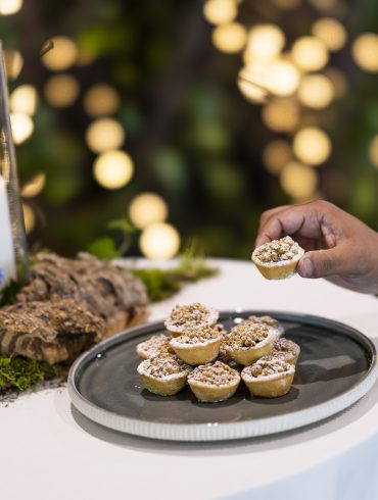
Tell me whether the arrangement of pastries is closer to the camera than the green leaf at pixel (103,248).
Options: Yes | No
Yes
Tell me the distance from the camera to the spot at (8,377).
Options: 4.1 inches | 18.6 inches | 8.8 inches | 39.5 inches
39.5 inches
What is the true 3D distance from the pastry crust at pixel (163,375) to the crumble topping at pixel (163,366)? Measure in inches.
0.4 inches
Would you say the spot at (194,337) sits under 80 inches away from the camera?
Options: Yes | No
Yes
